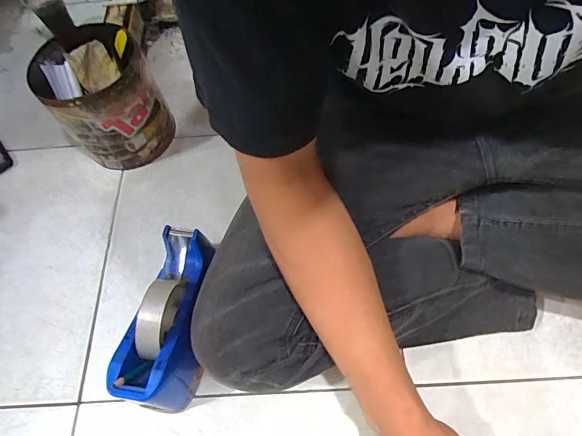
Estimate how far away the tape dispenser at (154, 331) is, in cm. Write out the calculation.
Endpoints: (207, 239), (141, 406)
Physical size ≈ 21.5 cm
Apparent size = √((207 - 141)² + (406 - 239)²) = 180 px
Focal length ≈ 380 px
Depth = focal length × physical size / apparent size = 380 × 21.5 / 180 = 45.4 cm
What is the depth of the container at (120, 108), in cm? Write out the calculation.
Endpoints: (50, 38), (154, 160)
Physical size ≈ 24.7 cm
Apparent size = √((154 - 50)² + (160 - 38)²) = 160 px
Depth = focal length × physical size / apparent size = 380 × 24.7 / 160 = 58.7 cm
